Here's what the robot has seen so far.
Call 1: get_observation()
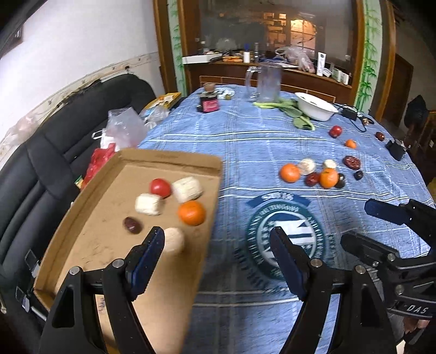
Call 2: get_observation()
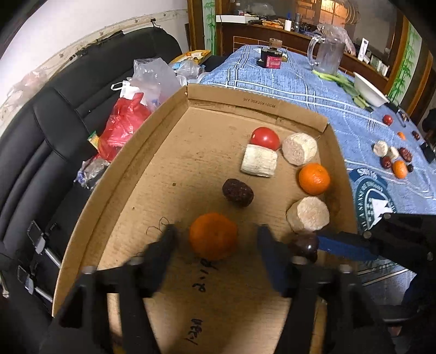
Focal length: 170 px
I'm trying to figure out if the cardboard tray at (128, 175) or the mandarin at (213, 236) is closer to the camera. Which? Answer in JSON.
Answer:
{"estimate": "mandarin"}
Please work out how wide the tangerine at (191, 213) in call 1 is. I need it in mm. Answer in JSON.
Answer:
{"estimate_mm": 35}
